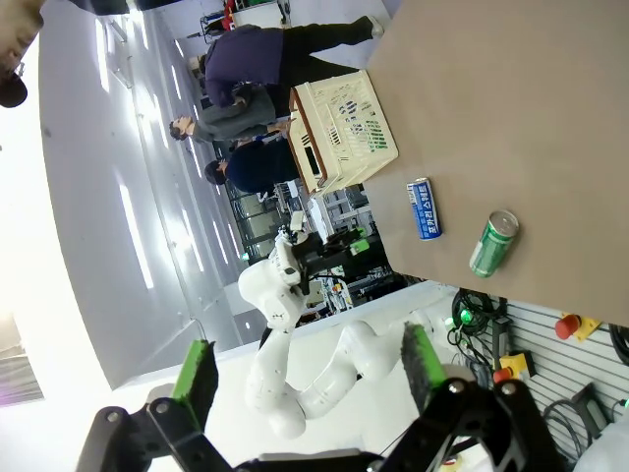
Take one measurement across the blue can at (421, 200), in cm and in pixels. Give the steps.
Physical span: about 13.5 cm
Endpoints: (416, 180), (432, 238)
Apparent span = sqrt((432 - 416)^2 + (238 - 180)^2) = 60 px
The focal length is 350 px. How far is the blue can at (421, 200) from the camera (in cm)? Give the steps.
Distance = focal length * physical span / apparent span = 350 * 13.5 / 60 = 78.8 cm
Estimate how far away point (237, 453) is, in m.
1.903
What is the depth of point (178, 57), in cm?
584.4
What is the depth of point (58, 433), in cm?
182.7
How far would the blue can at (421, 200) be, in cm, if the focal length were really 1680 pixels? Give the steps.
Distance = focal length * physical span / apparent span = 1680 * 13.5 / 60 = 378.0 cm
